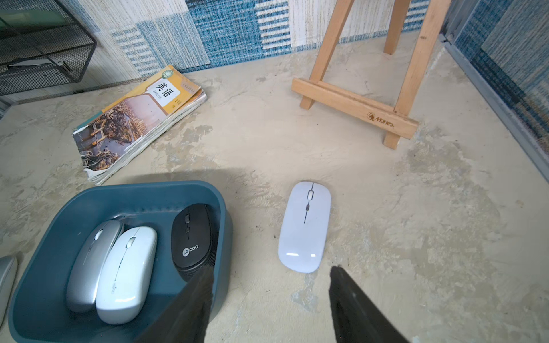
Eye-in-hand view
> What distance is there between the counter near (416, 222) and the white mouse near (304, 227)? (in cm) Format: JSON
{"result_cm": 14.5}
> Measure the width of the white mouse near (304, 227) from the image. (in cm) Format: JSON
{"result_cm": 5.7}
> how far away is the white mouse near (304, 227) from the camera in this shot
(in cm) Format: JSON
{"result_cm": 24.5}
